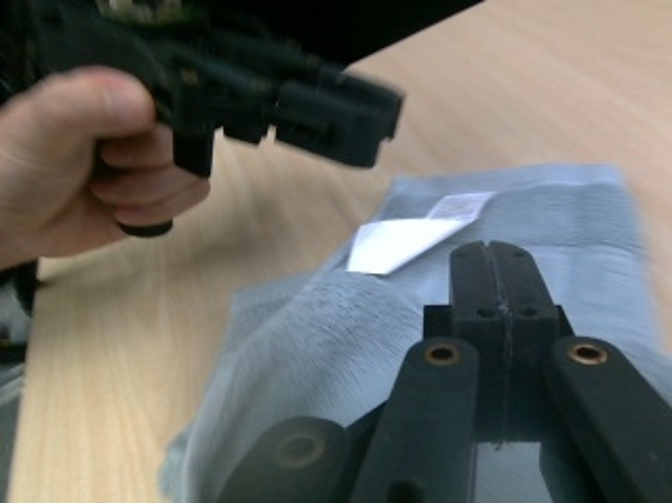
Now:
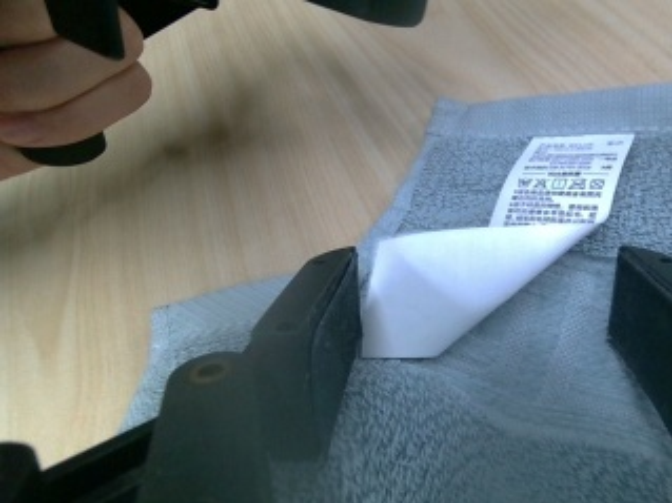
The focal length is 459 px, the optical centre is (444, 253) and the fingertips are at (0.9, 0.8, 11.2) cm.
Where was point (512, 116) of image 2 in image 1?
[435, 185]
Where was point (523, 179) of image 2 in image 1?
[438, 214]
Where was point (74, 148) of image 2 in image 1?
[155, 227]
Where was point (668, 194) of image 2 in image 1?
[503, 216]
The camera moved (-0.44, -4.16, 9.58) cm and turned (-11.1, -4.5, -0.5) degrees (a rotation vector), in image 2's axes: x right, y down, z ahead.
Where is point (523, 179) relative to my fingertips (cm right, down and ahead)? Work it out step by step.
Same point in image 1: (438, 214)
Lens distortion: small
Corrected for the turn = (438, 214) rotated by (11.1, 4.5, 0.5) degrees = (475, 122)
Shift in y = 122 - 179 = -57 px
Pixels from centre = 122 - 253 = -131 px
Depth = (focal length · move down - pixels from centre · move ahead) / shift = (459 · (-4.16) - (-131) · 9.58) / (-57) = (-1909.44 - (-1254.98)) / (-57) = -654.46 / (-57) = 11.5 cm
Right of the camera = (x - centre x) · depth / focal length = (523 - 444) · 11.5 / 459 = 2.0 cm
Down from the camera = (y - centre y) · depth / focal length = (179 - 253) · 11.5 / 459 = -1.9 cm
From the fingertips = (right, down, depth) - fingertips = (2.0, -1.9, 11.5) - (0.9, 0.8, 11.2) = (1.1, -2.7, 0.3) cm
Between the fingers? no
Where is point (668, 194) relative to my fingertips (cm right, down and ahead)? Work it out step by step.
Same point in image 1: (503, 216)
Lens distortion: small
Corrected for the turn = (503, 216) rotated by (11.1, 4.5, 0.5) degrees = (544, 123)
Shift in x = 544 - 668 = -124 px
Pixels from centre = 544 - 444 = 100 px
Depth = (focal length · move right - pixels from centre · move ahead) / shift = (459 · (-0.44) - 100 · 9.58) / (-124) = (-201.96 - 958) / (-124) = -1159.96 / (-124) = 9.4 cm
Right of the camera = (x - centre x) · depth / focal length = (668 - 444) · 9.4 / 459 = 4.6 cm
Down from the camera = (y - centre y) · depth / focal length = (194 - 253) · 9.4 / 459 = -1.2 cm
From the fingertips = (right, down, depth) - fingertips = (4.6, -1.2, 9.4) - (0.9, 0.8, 11.2) = (3.7, -2.0, -1.8) cm
Between the fingers? no
